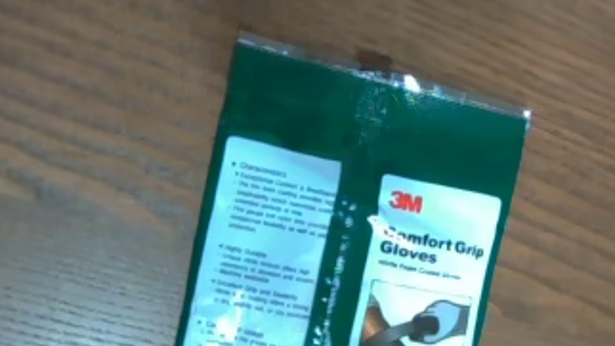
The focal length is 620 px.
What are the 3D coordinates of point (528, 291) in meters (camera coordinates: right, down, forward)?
(0.112, 0.060, 0.303)

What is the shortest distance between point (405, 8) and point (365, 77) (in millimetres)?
40

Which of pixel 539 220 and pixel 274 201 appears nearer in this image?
pixel 274 201

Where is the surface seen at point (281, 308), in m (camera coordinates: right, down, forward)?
(-0.011, 0.059, 0.269)

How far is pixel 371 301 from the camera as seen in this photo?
0.897 feet

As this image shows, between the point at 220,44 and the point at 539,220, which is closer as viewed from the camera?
the point at 220,44

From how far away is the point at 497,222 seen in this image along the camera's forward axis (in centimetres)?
28.6

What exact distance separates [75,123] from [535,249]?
222 mm

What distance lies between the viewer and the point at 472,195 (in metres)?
0.28

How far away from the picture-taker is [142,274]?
0.28m

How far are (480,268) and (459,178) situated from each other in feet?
0.14

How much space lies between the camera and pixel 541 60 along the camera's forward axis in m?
0.30

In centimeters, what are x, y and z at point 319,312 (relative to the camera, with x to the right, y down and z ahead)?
(0.6, 6.1, 27.0)

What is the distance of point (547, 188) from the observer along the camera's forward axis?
0.30 meters

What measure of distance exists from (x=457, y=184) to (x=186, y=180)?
12.2cm

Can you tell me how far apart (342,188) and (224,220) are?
2.08 inches

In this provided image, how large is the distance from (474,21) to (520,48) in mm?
27

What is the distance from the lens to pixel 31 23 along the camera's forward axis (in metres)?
0.27

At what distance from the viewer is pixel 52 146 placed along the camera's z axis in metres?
0.27

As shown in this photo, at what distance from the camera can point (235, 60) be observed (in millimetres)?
275
